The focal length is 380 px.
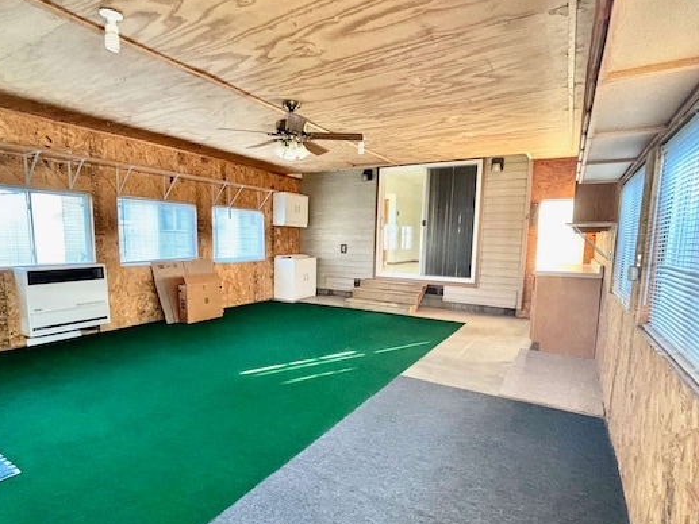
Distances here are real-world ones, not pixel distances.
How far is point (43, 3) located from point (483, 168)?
19.7 ft

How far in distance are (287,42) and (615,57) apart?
196 centimetres

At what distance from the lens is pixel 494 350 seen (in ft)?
14.9

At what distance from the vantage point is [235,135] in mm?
5168

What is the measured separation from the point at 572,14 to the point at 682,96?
0.92 m

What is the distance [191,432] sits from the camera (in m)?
2.48

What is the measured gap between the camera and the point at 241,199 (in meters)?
7.11

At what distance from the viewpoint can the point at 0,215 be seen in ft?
13.2

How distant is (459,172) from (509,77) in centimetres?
438

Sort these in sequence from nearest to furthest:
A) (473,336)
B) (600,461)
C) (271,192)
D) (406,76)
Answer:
(600,461) → (406,76) → (473,336) → (271,192)

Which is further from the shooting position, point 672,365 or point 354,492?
point 354,492

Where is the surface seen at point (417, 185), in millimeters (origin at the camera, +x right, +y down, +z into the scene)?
(1944, -2193, 11415)

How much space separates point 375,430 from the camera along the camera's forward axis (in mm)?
2589

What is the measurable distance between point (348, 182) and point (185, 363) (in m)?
5.18

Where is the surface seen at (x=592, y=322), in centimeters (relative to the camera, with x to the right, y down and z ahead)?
(264, 67, 426)

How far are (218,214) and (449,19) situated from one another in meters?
5.24

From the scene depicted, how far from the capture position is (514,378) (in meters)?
3.61

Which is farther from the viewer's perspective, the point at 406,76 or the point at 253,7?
the point at 406,76

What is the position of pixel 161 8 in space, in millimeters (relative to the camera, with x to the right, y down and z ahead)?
(-1088, -1454, 2247)

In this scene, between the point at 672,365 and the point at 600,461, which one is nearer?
the point at 672,365

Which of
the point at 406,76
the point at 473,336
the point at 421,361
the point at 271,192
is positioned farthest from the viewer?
the point at 271,192

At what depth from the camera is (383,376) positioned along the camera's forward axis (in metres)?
3.63

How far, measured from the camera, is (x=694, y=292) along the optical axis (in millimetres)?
1545
